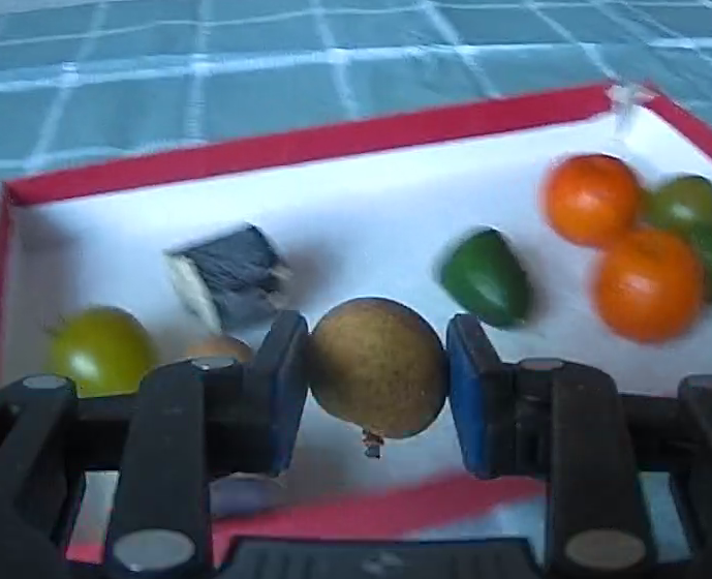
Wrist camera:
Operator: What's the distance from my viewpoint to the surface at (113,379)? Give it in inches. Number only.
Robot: 8.9
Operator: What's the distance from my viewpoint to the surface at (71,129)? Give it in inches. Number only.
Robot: 16.1
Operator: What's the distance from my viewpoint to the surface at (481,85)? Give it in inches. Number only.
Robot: 17.9
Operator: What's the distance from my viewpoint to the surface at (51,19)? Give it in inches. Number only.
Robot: 22.2
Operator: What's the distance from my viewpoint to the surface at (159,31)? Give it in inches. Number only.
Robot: 20.8
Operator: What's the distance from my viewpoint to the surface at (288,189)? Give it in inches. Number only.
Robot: 13.0
